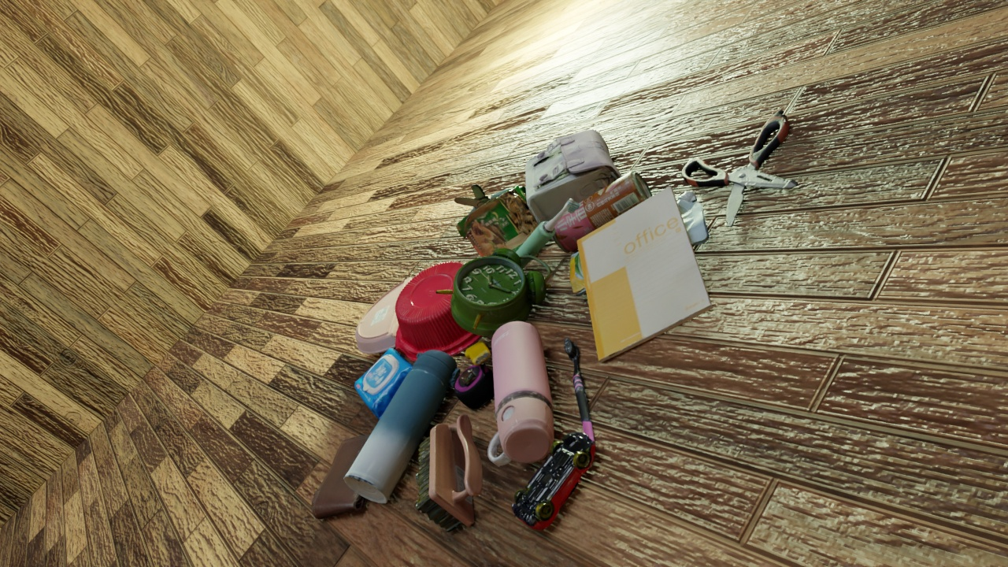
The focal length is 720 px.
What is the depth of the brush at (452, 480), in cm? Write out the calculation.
Opposite edges: (459, 415), (456, 529)
True size across the view ~ 13.2 cm
Apparent size = sqrt((459 - 456)**2 + (529 - 415)**2) = 114 px
Depth = focal length * true size / apparent size = 720 * 13.2 / 114 = 83.4 cm
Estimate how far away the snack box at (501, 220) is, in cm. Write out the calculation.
Opposite edges: (457, 223), (538, 223)
True size across the view ~ 13.2 cm
Apparent size = 538 - 457 = 81 px
Depth = focal length * true size / apparent size = 720 * 13.2 / 81 = 117.3 cm
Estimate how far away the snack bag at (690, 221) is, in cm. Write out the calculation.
Opposite edges: (571, 285), (704, 212)
True size across the view ~ 19.7 cm
Apparent size = sqrt((704 - 571)**2 + (285 - 212)**2) = 152 px
Depth = focal length * true size / apparent size = 720 * 19.7 / 152 = 93.3 cm
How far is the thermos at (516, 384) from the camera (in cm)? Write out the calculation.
Opposite edges: (525, 322), (520, 463)
True size across the view ~ 16.6 cm
Apparent size = sqrt((525 - 520)**2 + (463 - 322)**2) = 141 px
Depth = focal length * true size / apparent size = 720 * 16.6 / 141 = 84.8 cm
